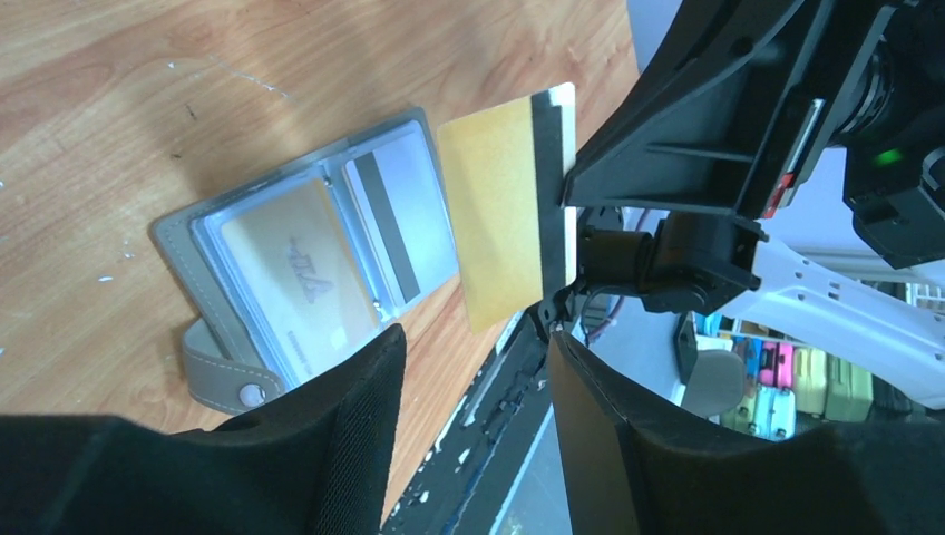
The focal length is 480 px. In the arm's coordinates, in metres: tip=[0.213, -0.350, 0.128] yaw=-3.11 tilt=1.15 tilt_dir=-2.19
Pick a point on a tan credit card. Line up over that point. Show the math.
Tan credit card: pixel (506, 147)
Going straight down, the gripper lands at: (285, 302)
Error right in the picture ≈ 0.013 m
Error up in the picture ≈ 0.059 m
Picture right, in the arm's axes = (cos(yaw), sin(yaw)) = (cos(-3.11), sin(-3.11)) = (-1.000, -0.032)
Picture up, in the arm's axes = (-sin(yaw), cos(yaw)) = (0.032, -1.000)
Move = error right × picture right + error up × picture up = 0.013 × (-1.000, -0.032) + 0.059 × (0.032, -1.000) = (-0.011, -0.059) m
Target = tip + move = (0.213, -0.350) + (-0.011, -0.059) = (0.202, -0.409) m
Length of the move = √((-0.011)² + (-0.059)²) = 0.060 m
Lined up before moving (within 0.02 m)? 0.060 ≥ 0.02, so no
